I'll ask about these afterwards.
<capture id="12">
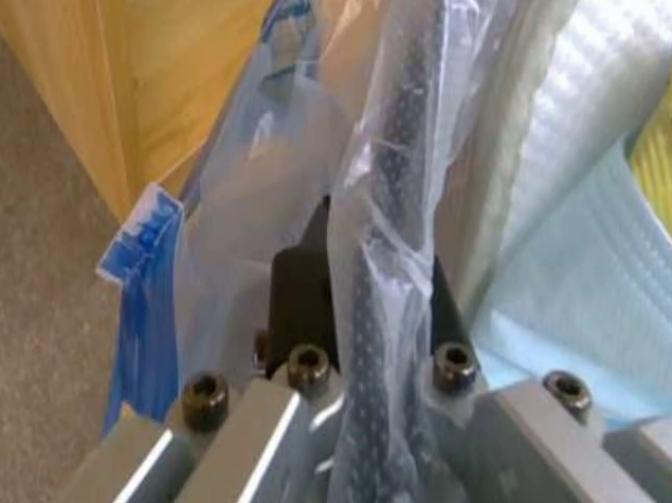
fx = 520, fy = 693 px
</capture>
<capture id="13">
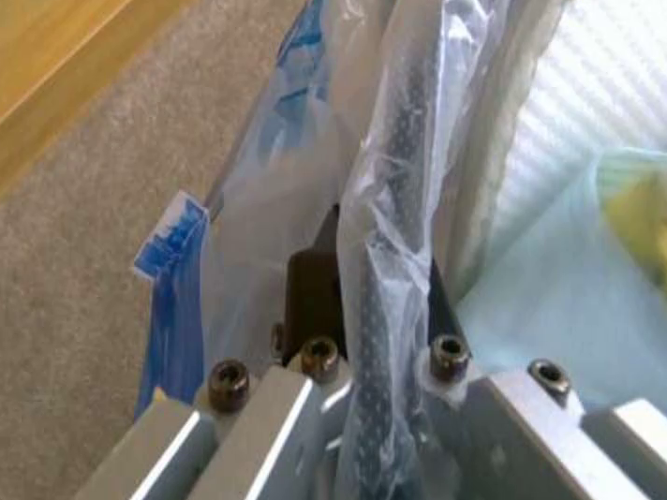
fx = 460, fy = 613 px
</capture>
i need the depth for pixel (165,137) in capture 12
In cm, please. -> Roughly 42.4 cm.
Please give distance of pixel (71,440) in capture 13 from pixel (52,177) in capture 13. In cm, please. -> Roughly 18.8 cm in a straight line.
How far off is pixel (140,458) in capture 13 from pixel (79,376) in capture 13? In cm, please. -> approx 38.7 cm
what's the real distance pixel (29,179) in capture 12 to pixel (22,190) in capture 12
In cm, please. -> The distance is about 1.0 cm.
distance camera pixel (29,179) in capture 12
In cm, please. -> Looks like 46.7 cm.
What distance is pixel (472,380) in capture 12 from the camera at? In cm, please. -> It's 10.0 cm away.
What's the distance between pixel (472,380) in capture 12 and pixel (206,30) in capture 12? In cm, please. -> roughly 42.9 cm
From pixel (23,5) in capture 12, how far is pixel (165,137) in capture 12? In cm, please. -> Estimated: 12.4 cm.
